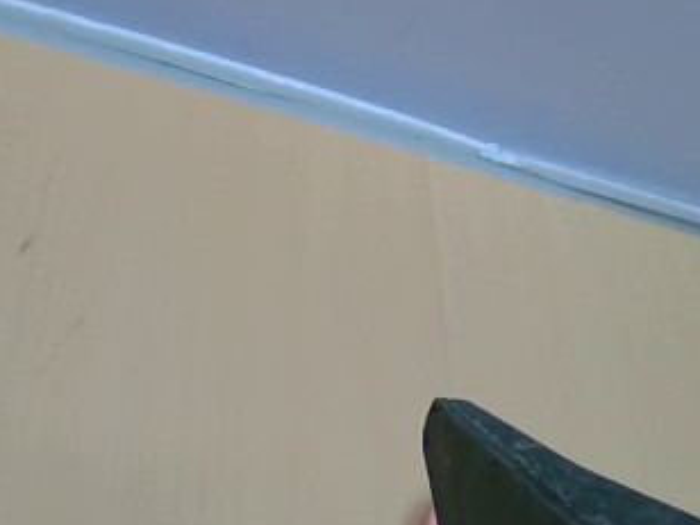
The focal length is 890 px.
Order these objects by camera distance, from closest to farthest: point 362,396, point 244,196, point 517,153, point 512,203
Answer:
point 362,396 < point 244,196 < point 512,203 < point 517,153

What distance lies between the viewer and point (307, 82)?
2.078 ft

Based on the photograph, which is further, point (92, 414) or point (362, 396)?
point (362, 396)

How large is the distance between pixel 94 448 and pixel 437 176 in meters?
0.323

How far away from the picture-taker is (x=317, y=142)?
0.599 metres

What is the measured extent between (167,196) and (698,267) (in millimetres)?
401

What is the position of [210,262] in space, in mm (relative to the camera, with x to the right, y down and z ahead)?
(-80, 0, 501)

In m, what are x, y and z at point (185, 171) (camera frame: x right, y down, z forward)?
(-0.100, -0.055, 0.534)

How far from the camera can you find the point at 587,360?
0.581 meters

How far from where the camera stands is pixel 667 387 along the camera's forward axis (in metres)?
0.597

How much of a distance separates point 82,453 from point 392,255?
0.241m

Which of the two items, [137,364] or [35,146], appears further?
[35,146]

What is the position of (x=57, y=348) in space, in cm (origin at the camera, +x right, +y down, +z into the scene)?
(-14.5, 4.3, 42.7)

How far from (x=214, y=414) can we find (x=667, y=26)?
38.9 cm

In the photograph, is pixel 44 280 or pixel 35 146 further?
pixel 35 146

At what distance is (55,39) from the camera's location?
56.3 cm

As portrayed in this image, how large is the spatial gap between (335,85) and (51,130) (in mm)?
213

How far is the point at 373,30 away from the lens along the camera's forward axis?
0.603 m

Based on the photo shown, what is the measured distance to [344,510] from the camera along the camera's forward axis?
1.451 ft

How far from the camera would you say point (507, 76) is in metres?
0.638

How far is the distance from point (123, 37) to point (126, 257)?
18.5 cm

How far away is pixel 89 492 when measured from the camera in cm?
39.1

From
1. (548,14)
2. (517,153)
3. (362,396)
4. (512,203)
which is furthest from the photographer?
(517,153)
